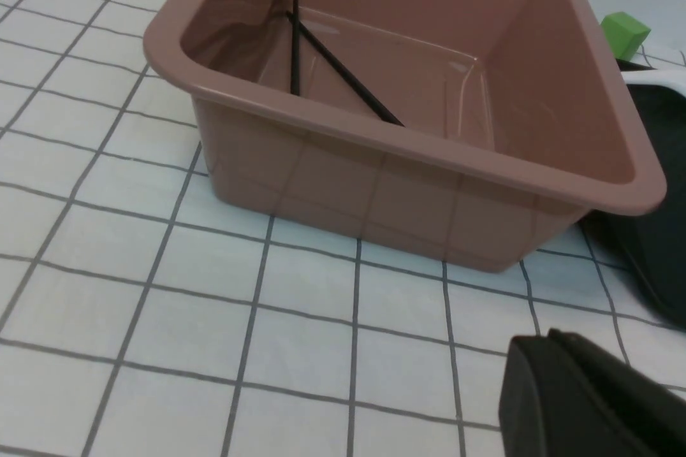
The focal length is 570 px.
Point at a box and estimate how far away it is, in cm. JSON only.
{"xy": [421, 190], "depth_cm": 25.7}
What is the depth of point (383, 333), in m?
0.27
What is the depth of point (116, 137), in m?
0.31
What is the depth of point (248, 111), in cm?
21.9
